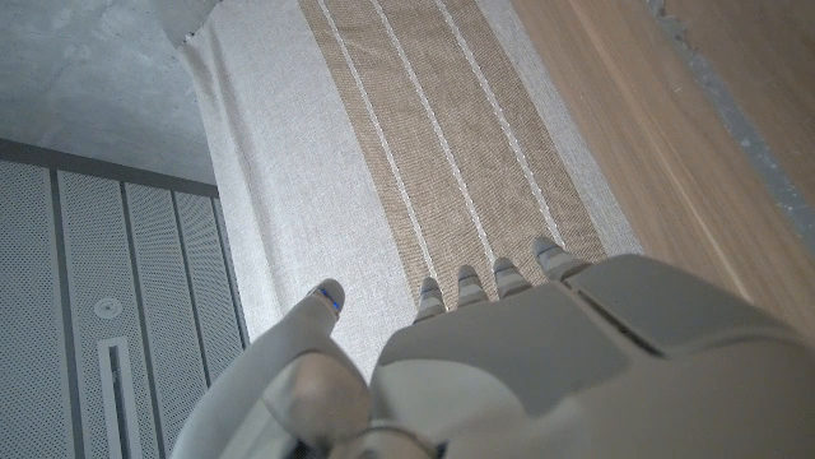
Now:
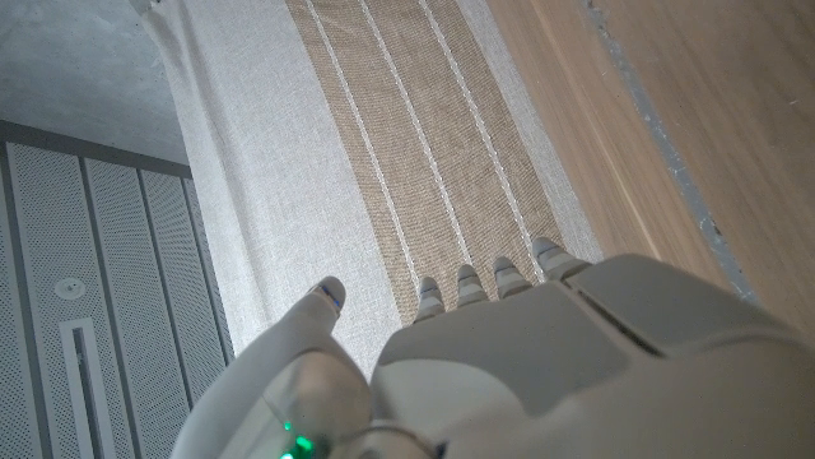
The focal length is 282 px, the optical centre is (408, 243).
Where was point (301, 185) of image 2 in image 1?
[325, 209]
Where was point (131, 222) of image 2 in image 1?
[165, 242]
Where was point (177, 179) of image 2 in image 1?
[208, 199]
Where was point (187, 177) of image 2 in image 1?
[217, 198]
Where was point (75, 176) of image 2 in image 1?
[116, 200]
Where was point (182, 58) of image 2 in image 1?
[213, 86]
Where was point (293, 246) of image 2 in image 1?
[317, 272]
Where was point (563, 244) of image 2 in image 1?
hidden
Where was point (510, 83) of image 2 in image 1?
[546, 98]
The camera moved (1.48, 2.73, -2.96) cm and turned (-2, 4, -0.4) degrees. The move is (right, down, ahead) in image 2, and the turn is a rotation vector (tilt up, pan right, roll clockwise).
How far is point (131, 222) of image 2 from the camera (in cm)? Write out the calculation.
Same point in image 1: (165, 242)
Lens distortion: small
With the camera's turn undone = (165, 242) rotated by (2, -4, 0.4) degrees = (128, 230)
Parallax in y = 230 - 222 = 8 px, too small to triangulate
Depth ≈ 112.7 cm
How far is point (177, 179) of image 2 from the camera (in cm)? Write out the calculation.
Same point in image 1: (208, 199)
Lens distortion: small
With the camera's turn undone = (208, 199) rotated by (2, -4, 0.4) degrees = (176, 185)
Parallax in y = 185 - 179 = 6 px, too small to triangulate
Depth ≈ 135.6 cm
